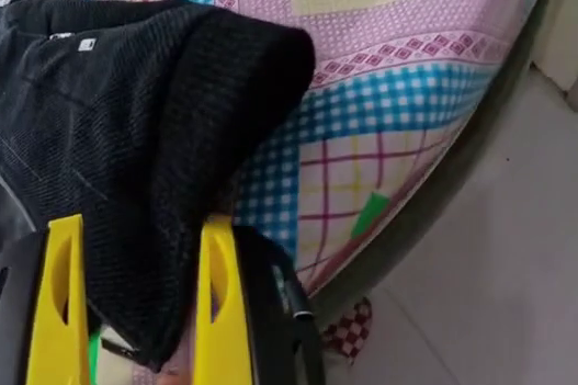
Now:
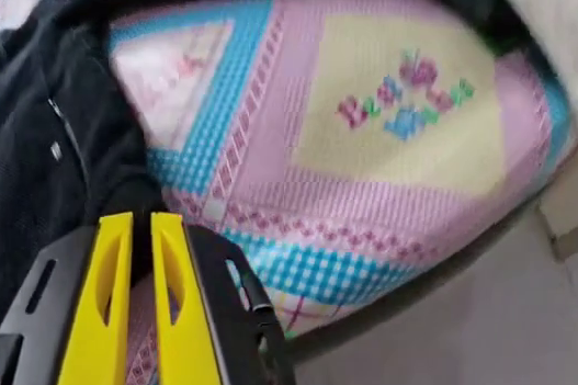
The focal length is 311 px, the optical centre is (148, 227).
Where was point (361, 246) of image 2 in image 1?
[412, 56]
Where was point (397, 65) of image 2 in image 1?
out of view
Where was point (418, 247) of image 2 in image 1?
[468, 40]
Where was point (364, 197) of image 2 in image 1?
[387, 15]
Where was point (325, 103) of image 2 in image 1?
out of view
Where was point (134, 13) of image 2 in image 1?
out of view
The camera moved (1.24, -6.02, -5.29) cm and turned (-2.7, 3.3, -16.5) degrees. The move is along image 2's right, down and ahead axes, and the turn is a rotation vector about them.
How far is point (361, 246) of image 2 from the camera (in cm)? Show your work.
In image 1: (412, 56)
Lens distortion: too large to triangulate
Estimated depth ≈ 16.3 cm
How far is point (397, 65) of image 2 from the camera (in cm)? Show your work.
In image 1: out of view, so can't triangulate
Estimated depth ≈ 17.2 cm
